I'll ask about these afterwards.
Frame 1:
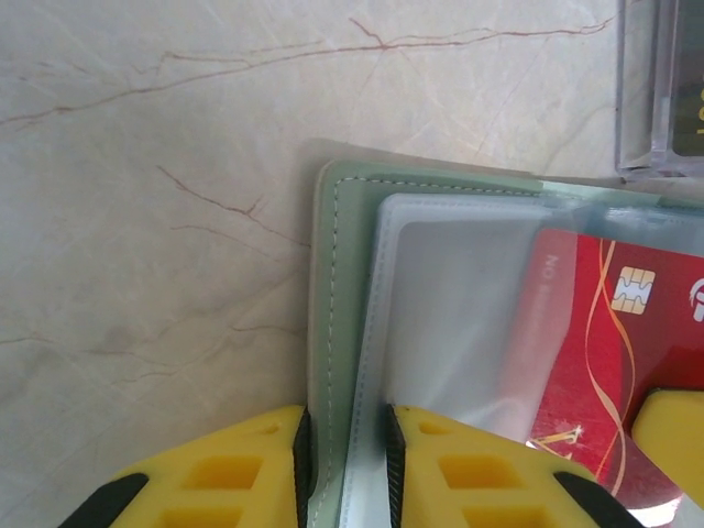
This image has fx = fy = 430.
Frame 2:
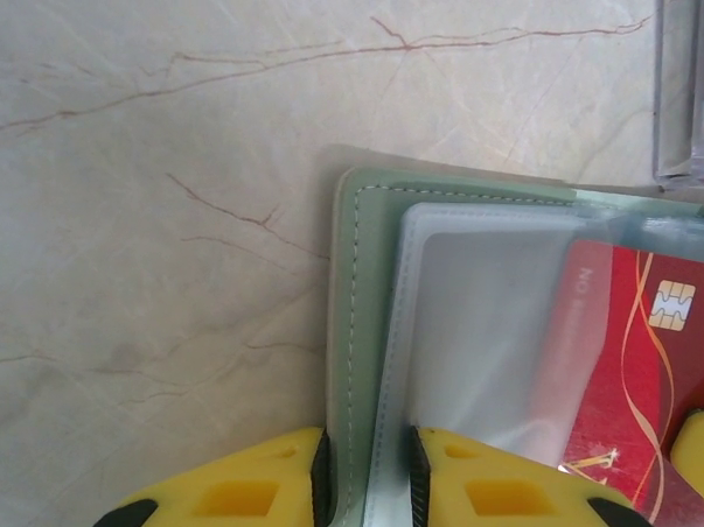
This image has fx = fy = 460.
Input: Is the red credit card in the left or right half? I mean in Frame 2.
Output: Right
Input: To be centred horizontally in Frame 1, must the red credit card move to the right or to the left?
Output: Left
